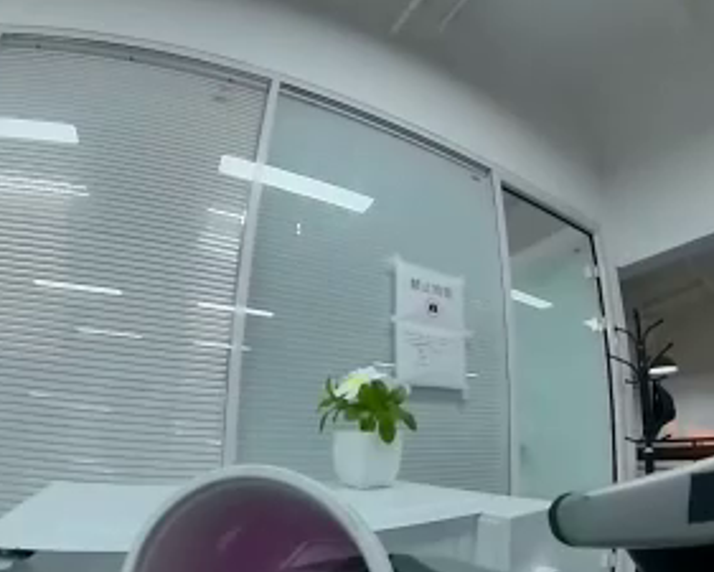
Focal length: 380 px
1. what's the gap in depth from the point @ [252, 545] to point [100, 395]
[inches] Use a full sentence.
Point [100, 395] is more remote from the camera than the point @ [252, 545] by 30.3 inches.
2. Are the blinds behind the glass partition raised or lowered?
They are lowered.
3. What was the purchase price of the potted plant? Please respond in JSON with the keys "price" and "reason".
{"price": null, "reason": "The purchase price cannot be determined from the photo."}
4. I need to know which of point [575, 387] and point [97, 255] is farther from the camera. Use a full sentence.
Of the two, point [575, 387] and point [97, 255], the farther is point [575, 387].
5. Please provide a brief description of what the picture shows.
The picture shows an indoor space with a framed glass partition bearing a posted notice, a potted plant on a white surface, a black coat stand to the right, and a round-rimmed object with a purplish interior in the foreground.
6. In terms of depth, which comes first from the camera: point [626, 336] or point [222, 530]? Use a full sentence.
Point [626, 336] and point [222, 530] differ in depth, and the closer of them is point [222, 530].
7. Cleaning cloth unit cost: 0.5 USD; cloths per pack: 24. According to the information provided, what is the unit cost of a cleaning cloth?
0.5 USD
8. Camera distance of point [336, 113]? [inches] Use a full sentence.
Looking through the camera, point [336, 113] is about 62.4 inches away.
